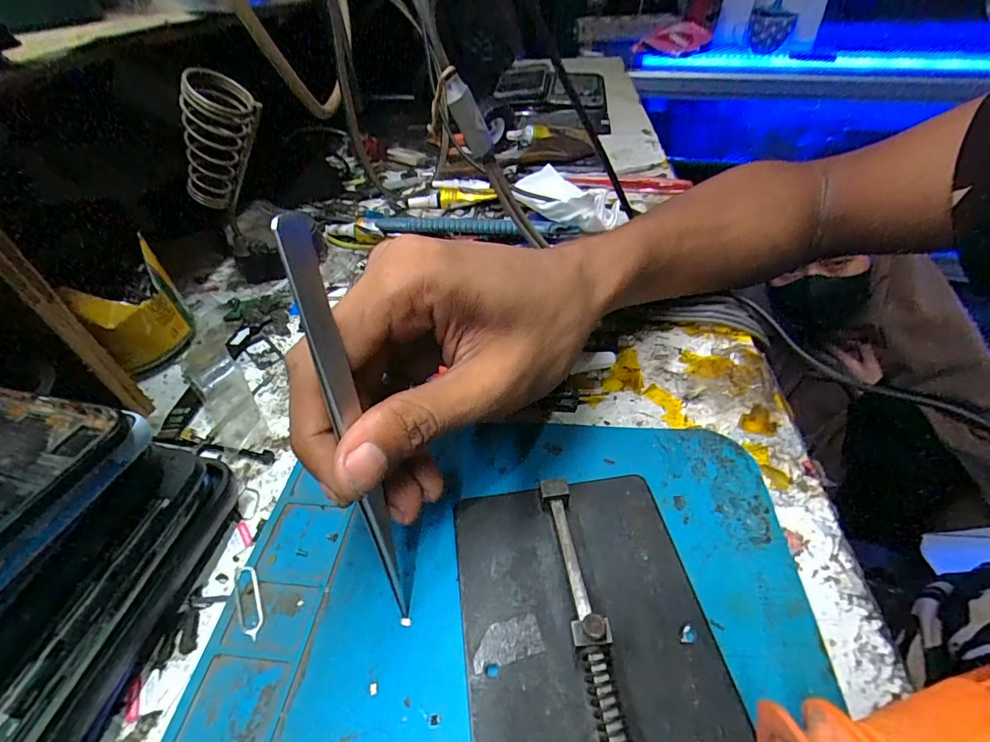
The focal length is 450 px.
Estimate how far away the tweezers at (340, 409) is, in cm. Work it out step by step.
Opposite edges: (287, 210), (409, 608)
Physical size across the view ≈ 12.3 cm
Size in pixels = √((409 − 287)² + (608 − 210)²) = 416 px
Depth = focal length × physical size / size in pixels = 450 × 12.3 / 416 = 13.3 cm
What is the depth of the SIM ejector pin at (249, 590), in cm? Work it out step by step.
Opposite edges: (242, 567), (255, 640)
Physical size across the view ≈ 2.7 cm
Size in pixels = √((255 − 242)² + (640 − 567)²) = 74 px
Depth = focal length × physical size / size in pixels = 450 × 2.7 / 74 = 16.4 cm
